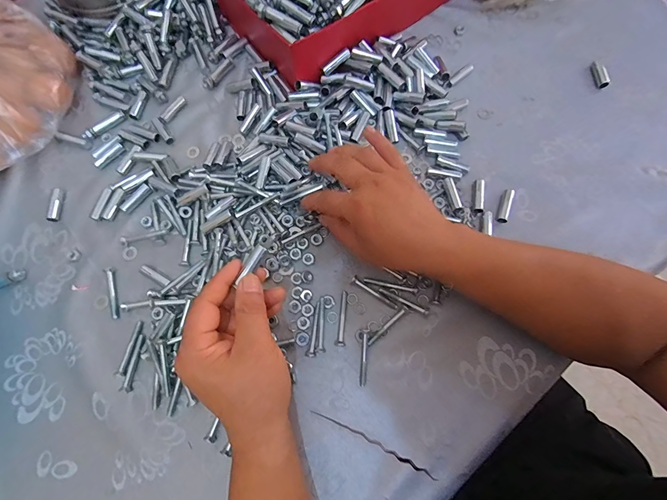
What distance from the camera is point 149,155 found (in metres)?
0.41

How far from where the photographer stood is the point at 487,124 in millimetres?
424

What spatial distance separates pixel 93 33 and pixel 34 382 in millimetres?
451

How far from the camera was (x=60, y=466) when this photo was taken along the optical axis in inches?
12.74

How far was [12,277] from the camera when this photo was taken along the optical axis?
1.224 feet

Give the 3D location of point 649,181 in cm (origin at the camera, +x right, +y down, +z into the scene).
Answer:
(36.8, -8.0, 39.3)

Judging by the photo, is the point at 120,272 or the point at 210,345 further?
the point at 120,272

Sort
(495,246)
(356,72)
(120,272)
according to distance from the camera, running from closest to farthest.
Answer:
(495,246) < (120,272) < (356,72)

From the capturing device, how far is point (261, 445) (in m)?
0.24

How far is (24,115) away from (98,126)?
0.07 m

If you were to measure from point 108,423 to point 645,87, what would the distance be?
2.397ft

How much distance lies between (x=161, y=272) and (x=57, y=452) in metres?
0.19

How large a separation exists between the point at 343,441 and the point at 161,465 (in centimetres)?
17.2

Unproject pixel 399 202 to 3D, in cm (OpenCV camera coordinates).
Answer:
(6.0, -4.3, 31.2)

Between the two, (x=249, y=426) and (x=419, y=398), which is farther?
(x=419, y=398)

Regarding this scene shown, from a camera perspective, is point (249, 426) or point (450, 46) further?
point (450, 46)

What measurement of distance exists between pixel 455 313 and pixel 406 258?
0.09 metres

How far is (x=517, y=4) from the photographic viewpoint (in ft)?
1.55

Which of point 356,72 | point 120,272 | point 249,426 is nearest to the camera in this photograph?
point 249,426

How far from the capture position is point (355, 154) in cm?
34.1

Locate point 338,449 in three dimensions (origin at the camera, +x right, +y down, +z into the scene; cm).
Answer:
(0.4, 18.8, 31.8)

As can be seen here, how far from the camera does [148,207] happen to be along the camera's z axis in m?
0.40

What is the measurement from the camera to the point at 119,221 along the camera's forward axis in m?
0.40
